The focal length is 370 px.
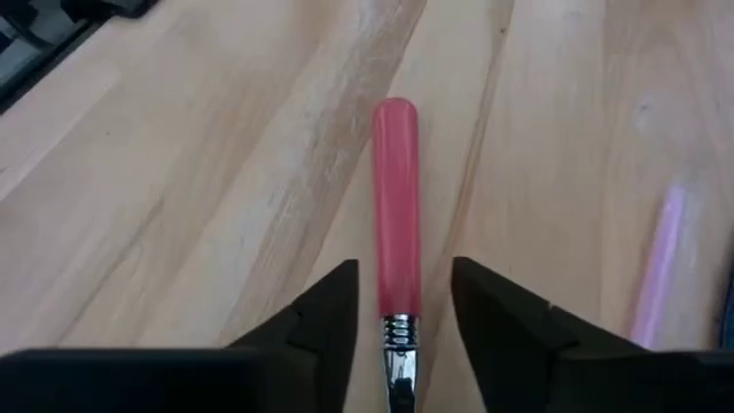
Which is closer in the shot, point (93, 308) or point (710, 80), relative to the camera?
point (93, 308)

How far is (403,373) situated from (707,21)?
22.1 cm

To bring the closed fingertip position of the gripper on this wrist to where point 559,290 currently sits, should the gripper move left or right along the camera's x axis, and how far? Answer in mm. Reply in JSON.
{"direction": "right", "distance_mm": 51}

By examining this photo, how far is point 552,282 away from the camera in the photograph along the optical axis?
12.0cm

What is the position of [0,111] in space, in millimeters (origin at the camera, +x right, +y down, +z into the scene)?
(-185, -48, 186)

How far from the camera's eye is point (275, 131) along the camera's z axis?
0.16 m

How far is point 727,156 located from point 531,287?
0.317 ft

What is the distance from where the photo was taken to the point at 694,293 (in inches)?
4.52

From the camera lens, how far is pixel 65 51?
0.21m

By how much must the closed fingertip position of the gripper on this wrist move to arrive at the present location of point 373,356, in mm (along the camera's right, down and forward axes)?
(-9, 27, 4)

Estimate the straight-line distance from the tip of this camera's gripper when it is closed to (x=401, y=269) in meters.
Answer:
0.008

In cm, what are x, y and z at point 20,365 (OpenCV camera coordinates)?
(-3.3, 1.5, 3.5)

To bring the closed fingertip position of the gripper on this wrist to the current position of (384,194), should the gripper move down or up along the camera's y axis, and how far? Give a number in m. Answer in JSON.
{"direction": "up", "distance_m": 0.023}

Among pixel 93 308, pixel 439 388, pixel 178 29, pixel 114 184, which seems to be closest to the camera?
pixel 439 388

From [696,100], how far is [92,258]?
25.1 cm

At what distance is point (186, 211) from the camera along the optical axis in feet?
0.48

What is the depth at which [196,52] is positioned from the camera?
0.655 feet

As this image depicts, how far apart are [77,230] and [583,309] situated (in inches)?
7.32

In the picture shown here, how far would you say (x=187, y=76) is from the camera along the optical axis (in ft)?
0.62

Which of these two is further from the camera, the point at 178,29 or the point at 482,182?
the point at 178,29

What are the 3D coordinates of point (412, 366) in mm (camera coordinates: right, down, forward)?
(13, 46, 106)

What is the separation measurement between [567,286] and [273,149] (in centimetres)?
12.3

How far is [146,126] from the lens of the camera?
0.566 ft

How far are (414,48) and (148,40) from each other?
0.494 feet

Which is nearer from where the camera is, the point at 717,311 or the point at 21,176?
the point at 717,311

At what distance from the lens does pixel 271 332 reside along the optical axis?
63mm

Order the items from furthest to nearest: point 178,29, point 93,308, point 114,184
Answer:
1. point 178,29
2. point 114,184
3. point 93,308
